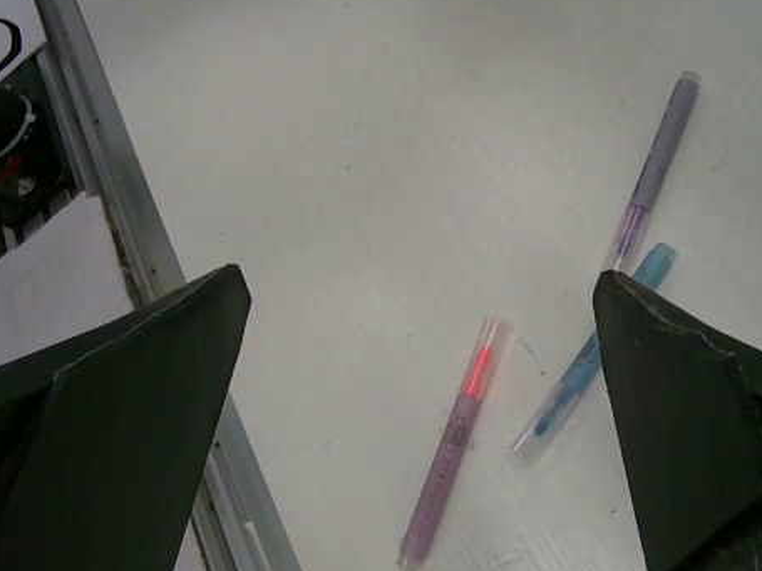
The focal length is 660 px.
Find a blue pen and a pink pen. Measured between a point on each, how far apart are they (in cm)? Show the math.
Blue pen: at (565, 396), depth ≈ 30.0 cm
Pink pen: at (419, 536), depth ≈ 29.9 cm
Offset across the image ≈ 9.3 cm
Depth offset = 30.0 - 29.9 = 0.1 cm
Straight-line distance = sqrt(offset across the image^2 + depth offset^2) = sqrt(9.3^2 + 0.1^2) = 9.3 cm
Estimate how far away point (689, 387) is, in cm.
9.4
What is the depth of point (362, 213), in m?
0.399
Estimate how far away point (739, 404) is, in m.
0.079
